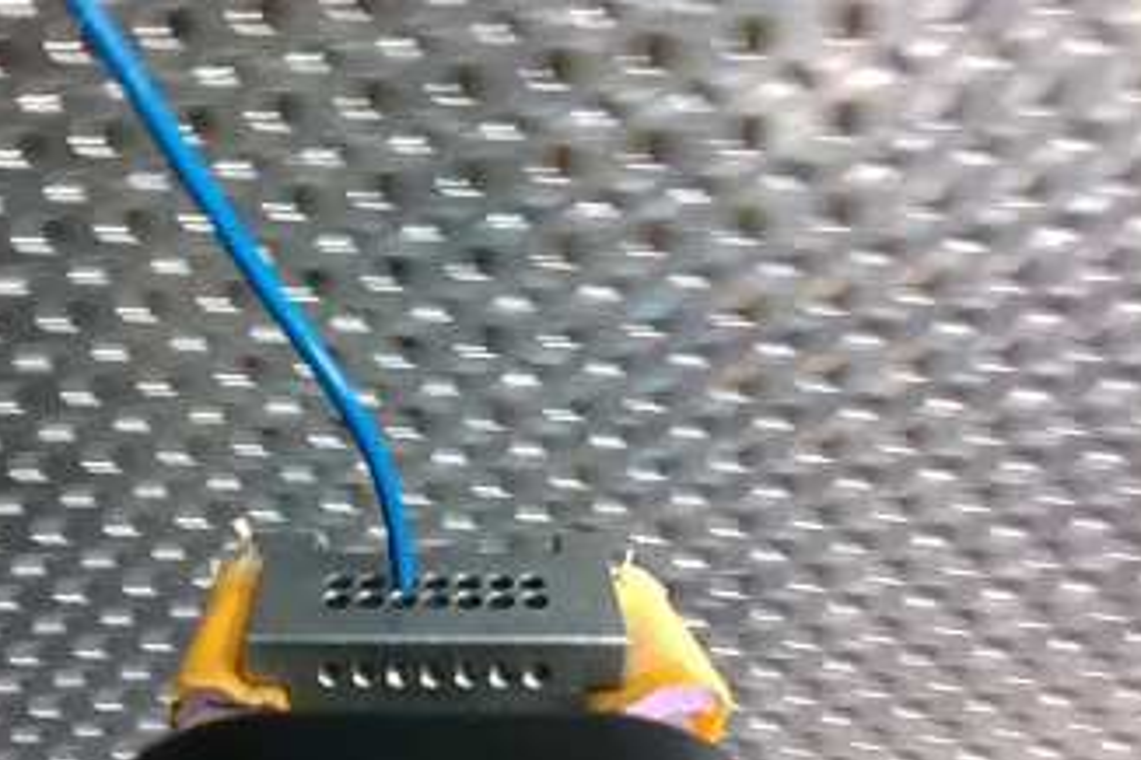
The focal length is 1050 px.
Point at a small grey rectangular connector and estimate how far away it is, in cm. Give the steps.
Pixel: (502, 639)
Endpoints: (250, 623), (624, 623)
Span in pixels = 624 − 250 = 374 px
Actual span ≈ 4.4 cm
Distance from the camera = focal length × actual span / span in pixels = 1050 × 4.4 / 374 = 12.4 cm
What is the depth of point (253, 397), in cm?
26.6
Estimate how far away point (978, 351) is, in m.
0.25
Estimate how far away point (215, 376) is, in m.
0.26
